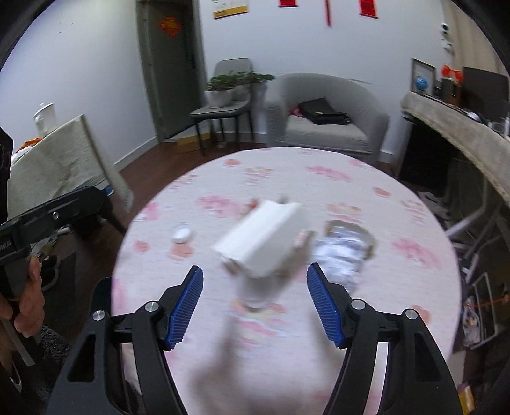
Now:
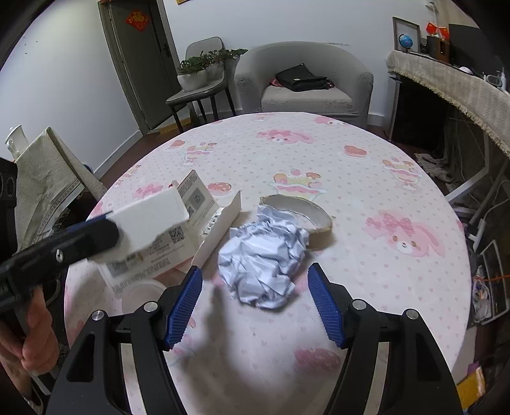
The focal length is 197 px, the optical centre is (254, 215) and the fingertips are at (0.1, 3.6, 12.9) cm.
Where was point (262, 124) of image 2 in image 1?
[308, 158]
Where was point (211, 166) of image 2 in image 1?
[274, 190]
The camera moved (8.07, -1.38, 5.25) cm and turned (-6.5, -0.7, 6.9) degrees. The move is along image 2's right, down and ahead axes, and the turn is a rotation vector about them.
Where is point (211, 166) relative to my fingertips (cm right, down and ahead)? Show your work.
Match in image 1: (274, 190)
Lens distortion: small
With the camera's turn undone = (274, 190) rotated by (6.5, 0.7, -6.9) degrees = (272, 164)
Parallax in x = 272 - 211 = 61 px
Pixels from centre = 272 - 254 = 18 px
Depth = (focal length * move right - pixels from centre * move ahead) / parallax = (197 * 8.07 - 18 * 5.25) / 61 = (1589.79 - 94.5) / 61 = 1495.29 / 61 = 24.5 cm
Right of the camera ≈ -5.6 cm
Down from the camera ≈ -6.4 cm
Offset = (right, down, depth) - fingertips = (-5.6, -6.4, 24.5) - (0.1, 3.6, 12.9) = (-5.7, -10.0, 11.6) cm
Would closing now pinch that exact spot? no
